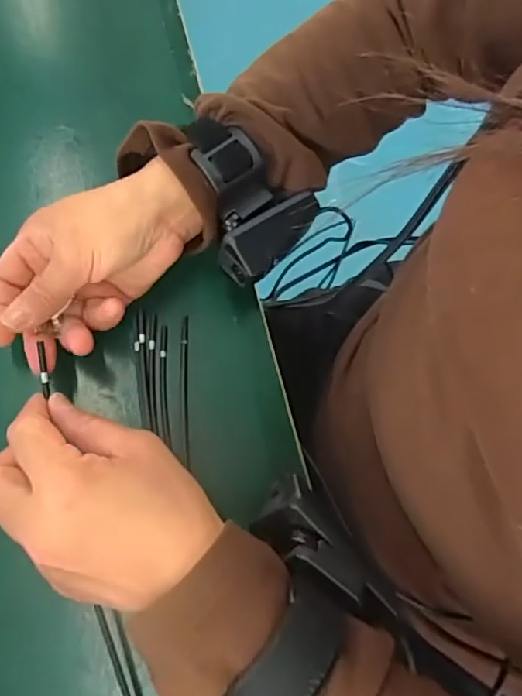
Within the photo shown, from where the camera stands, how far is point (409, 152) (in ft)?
1.262

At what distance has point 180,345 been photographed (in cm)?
36.0

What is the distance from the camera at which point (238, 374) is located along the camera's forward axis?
37.8 cm

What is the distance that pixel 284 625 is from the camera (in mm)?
242

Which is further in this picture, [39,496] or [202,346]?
[202,346]

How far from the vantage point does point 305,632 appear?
24.4 centimetres

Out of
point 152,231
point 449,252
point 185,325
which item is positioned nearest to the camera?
point 449,252

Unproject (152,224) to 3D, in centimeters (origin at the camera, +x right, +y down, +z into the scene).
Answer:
(-5.9, -6.7, 29.0)

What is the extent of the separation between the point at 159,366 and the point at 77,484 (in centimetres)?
12.8

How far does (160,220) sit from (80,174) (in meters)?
0.127

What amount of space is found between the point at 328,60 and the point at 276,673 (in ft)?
0.975

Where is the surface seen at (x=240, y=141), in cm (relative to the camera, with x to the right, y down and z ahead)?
(-1.2, -11.9, 30.4)

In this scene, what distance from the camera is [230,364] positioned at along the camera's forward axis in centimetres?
37.7

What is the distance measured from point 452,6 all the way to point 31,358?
0.290m

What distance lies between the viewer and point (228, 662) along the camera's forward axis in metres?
0.238

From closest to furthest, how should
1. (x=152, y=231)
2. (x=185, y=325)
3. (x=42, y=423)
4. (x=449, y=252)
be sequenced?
(x=449, y=252) → (x=42, y=423) → (x=152, y=231) → (x=185, y=325)

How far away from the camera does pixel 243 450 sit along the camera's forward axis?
1.224 ft

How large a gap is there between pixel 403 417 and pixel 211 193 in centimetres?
15.5

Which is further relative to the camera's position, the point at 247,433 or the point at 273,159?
the point at 247,433

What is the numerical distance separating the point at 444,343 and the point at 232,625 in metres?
0.138

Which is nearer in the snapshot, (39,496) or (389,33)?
(39,496)

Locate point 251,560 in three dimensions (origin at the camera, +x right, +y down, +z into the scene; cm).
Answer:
(-0.7, 8.5, 25.5)

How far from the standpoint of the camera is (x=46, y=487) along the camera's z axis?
0.774 ft
